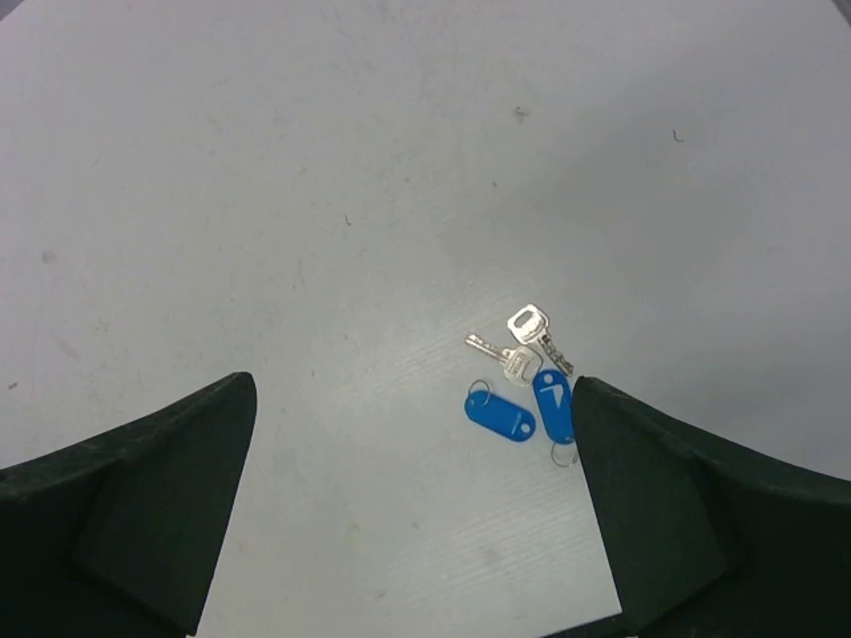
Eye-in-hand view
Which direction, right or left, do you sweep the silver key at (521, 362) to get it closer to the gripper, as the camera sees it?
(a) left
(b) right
(a)

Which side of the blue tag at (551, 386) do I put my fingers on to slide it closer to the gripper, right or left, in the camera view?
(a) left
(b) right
(b)

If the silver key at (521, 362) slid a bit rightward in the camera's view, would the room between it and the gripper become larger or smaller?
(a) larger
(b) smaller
(a)

